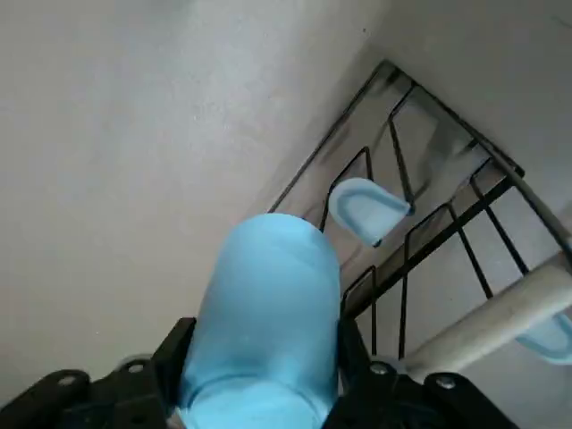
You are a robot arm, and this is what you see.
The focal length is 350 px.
depth to pixel x=361, y=257: 32.3 centimeters
the cup at x=268, y=312/pixel x=488, y=264 closer to camera: the cup at x=268, y=312
depth reading for the wooden bar at x=501, y=308: 11.7 centimeters
shallower of pixel x=128, y=293 and pixel x=300, y=349: pixel x=300, y=349
lens-to-pixel x=518, y=264 distance: 30.0 centimeters
